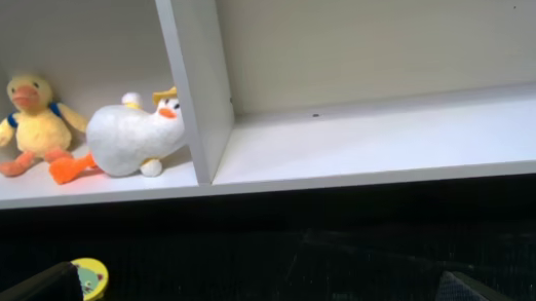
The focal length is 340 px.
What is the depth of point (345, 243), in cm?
35.1
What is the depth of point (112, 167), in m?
0.357
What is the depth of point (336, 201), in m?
0.415
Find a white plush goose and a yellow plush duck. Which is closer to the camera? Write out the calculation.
White plush goose: pixel (128, 136), depth ≈ 34.3 cm
Yellow plush duck: pixel (31, 120), depth ≈ 42.5 cm
Depths: 34.3 < 42.5
Answer: white plush goose
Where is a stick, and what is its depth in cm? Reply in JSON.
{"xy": [90, 279], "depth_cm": 9.3}
